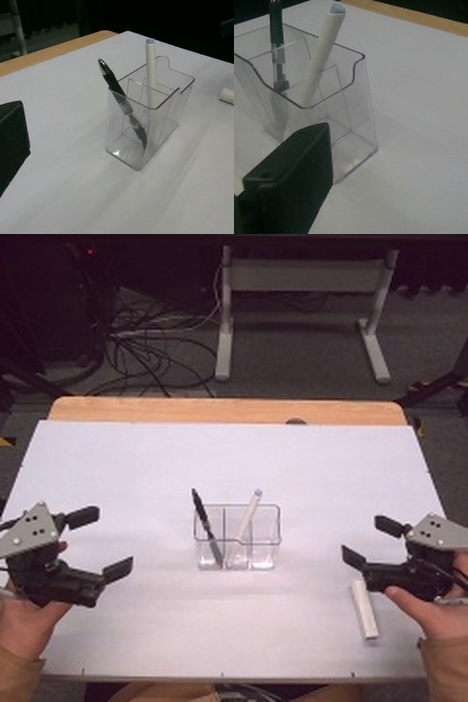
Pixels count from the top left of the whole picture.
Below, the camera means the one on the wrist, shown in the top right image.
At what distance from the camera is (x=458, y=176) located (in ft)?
0.744

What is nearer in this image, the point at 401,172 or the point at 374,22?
the point at 401,172

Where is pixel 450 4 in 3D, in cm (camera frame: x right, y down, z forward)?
(59.5, -68.3, 155.0)

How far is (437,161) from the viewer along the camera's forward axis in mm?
244

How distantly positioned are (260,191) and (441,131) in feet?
0.776

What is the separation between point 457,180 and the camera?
0.224 metres

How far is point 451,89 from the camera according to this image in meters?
0.328

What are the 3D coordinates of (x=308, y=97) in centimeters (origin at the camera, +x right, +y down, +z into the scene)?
(-3.4, -1.7, 23.7)

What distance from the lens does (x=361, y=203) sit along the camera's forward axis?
22.6 centimetres

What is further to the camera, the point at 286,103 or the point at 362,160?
the point at 362,160

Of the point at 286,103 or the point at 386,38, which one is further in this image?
the point at 386,38

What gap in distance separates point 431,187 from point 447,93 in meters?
0.144

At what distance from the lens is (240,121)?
34.2 cm

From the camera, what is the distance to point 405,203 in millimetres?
217

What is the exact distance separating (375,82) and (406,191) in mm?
180

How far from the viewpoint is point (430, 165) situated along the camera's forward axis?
243mm

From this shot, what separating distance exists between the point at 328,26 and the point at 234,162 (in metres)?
0.167

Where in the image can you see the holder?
(307, 97)
